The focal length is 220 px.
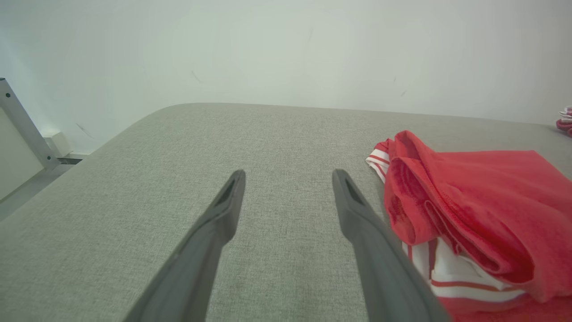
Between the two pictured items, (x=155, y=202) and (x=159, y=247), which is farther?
(x=155, y=202)

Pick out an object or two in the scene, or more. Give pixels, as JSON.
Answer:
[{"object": "metal strut", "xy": [24, 127]}]

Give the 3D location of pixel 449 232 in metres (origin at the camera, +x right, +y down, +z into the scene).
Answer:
(0.116, 0.044, 0.152)

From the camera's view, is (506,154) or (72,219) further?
(506,154)

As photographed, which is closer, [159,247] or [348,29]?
[159,247]

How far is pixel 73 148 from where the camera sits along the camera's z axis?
0.777 metres

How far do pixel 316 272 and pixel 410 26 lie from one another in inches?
24.02

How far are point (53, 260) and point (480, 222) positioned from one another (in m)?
0.342

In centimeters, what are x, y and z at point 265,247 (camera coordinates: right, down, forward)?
(-2.0, 6.7, 19.1)

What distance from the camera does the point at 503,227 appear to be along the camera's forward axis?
13.3 centimetres

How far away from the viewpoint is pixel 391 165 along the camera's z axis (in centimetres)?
21.5

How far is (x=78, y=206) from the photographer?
0.227 m

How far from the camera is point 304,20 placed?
1.707ft

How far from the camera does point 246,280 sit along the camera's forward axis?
0.172 metres

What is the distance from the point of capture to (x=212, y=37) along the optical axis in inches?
21.83

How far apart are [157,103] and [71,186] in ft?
1.590

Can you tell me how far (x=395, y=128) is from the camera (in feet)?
1.187

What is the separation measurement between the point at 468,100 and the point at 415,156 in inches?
22.06
